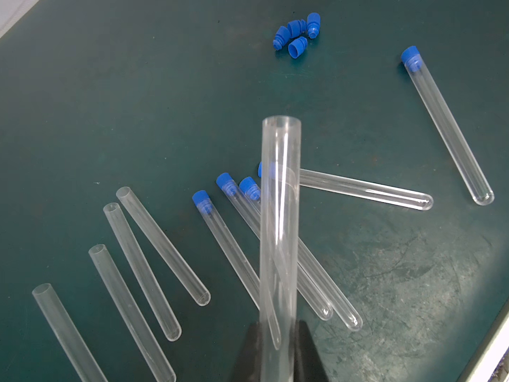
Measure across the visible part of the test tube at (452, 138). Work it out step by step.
Actual size ~ 15.9 cm
Edges: (406, 49), (487, 204)
Size in pixels = sqrt((487 - 406)**2 + (204 - 49)**2) = 175 px
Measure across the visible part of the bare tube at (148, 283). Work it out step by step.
Actual size ~ 15.3 cm
Edges: (108, 203), (177, 339)
Size in pixels = sqrt((177 - 108)**2 + (339 - 203)**2) = 153 px
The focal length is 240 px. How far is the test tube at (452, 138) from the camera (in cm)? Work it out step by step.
Depth = focal length * actual size / size in pixels = 240 * 15.9 / 175 = 21.8 cm
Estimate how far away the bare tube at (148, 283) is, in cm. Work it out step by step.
Depth = focal length * actual size / size in pixels = 240 * 15.3 / 153 = 24.0 cm
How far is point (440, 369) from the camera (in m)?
0.18
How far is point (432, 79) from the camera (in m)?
0.23
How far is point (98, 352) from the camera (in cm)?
22.1
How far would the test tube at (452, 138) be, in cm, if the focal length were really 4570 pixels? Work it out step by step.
Depth = focal length * actual size / size in pixels = 4570 * 15.9 / 175 = 415.2 cm
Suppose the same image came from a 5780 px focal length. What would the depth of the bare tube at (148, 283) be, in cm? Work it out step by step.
Depth = focal length * actual size / size in pixels = 5780 * 15.3 / 153 = 578.0 cm
